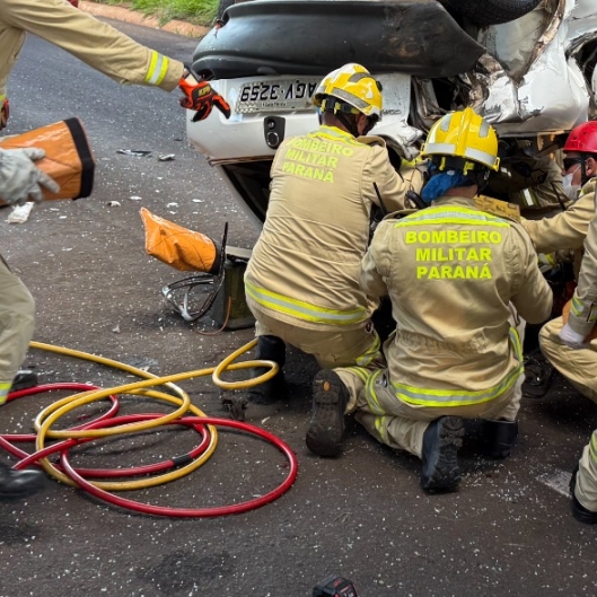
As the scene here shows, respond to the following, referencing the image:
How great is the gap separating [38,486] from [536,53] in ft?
9.85

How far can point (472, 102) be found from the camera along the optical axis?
519 centimetres

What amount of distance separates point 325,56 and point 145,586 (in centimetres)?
243

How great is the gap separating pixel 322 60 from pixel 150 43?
10752 millimetres

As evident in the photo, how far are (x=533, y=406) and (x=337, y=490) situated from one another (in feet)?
3.59

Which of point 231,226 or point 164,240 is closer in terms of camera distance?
point 164,240

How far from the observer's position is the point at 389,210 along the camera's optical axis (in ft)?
14.9

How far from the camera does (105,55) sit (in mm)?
4187

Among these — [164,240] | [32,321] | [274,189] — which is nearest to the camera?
[32,321]

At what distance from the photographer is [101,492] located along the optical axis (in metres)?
3.85

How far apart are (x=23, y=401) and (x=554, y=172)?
257 centimetres

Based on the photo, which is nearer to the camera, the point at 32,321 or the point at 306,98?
the point at 32,321

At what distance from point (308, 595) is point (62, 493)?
102cm

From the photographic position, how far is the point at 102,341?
5299mm

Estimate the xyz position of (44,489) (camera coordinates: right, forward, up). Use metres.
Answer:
(-0.83, 3.96, -0.62)

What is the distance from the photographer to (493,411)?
4072 millimetres

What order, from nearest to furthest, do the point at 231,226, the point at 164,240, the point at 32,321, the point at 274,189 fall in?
the point at 32,321
the point at 274,189
the point at 164,240
the point at 231,226

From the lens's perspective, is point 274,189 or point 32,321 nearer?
point 32,321

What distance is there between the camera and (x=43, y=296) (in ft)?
19.3

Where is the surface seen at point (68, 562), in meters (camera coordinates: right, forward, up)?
(-0.66, 3.52, -0.76)

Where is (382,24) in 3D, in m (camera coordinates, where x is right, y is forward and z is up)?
(0.35, 4.86, 1.15)

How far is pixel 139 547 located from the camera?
142 inches

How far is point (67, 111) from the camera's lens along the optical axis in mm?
10769
